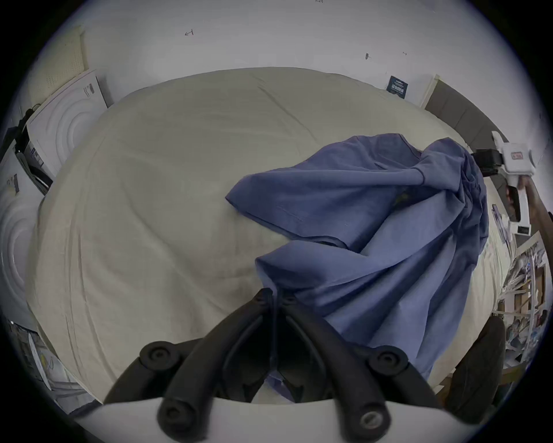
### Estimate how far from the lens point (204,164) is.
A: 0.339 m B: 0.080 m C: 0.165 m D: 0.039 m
C

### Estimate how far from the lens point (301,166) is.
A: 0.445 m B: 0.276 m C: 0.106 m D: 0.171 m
D

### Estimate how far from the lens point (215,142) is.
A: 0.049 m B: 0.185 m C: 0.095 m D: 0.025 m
B

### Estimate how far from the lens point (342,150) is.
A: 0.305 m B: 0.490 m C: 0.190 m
C

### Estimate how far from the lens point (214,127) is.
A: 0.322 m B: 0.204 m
B

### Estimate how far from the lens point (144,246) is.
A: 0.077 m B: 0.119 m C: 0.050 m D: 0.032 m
B

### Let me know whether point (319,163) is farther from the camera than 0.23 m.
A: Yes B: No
B

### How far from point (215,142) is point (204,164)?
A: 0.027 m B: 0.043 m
B

